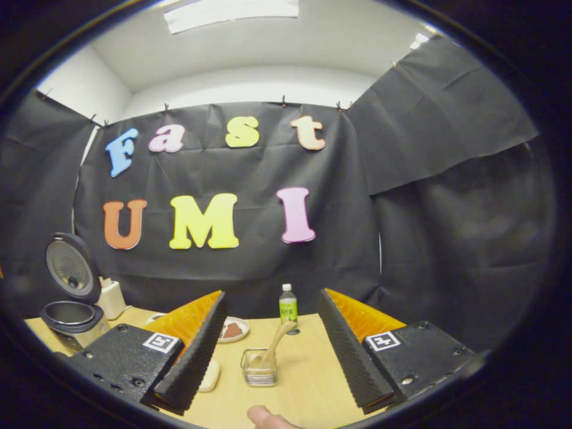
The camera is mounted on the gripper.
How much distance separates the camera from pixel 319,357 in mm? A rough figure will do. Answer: 392
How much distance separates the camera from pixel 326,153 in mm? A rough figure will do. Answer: 1029
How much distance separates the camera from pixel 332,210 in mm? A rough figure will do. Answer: 973
